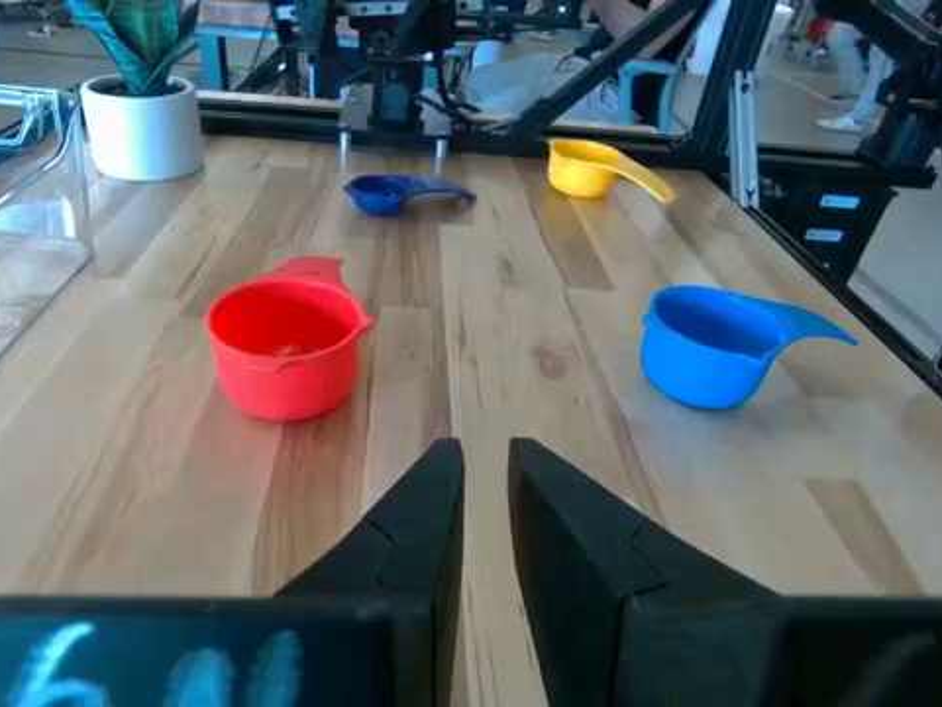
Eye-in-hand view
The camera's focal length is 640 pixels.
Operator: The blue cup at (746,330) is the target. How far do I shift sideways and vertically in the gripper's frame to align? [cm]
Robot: Move 17.7 cm to the right and 5.9 cm down.
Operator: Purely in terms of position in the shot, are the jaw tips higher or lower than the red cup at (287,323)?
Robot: In the shot, the jaw tips appear lower than the red cup at (287,323).
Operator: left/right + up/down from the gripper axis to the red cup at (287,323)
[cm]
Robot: To line the gripper up with the red cup at (287,323) in its own frame, it should move 9.5 cm to the left and 5.0 cm down.
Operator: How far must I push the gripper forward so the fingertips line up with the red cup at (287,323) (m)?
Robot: Close to 0.252 m.
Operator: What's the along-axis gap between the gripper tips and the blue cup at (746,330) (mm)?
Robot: Something like 269 mm.
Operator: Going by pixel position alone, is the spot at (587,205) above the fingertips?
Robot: Yes.
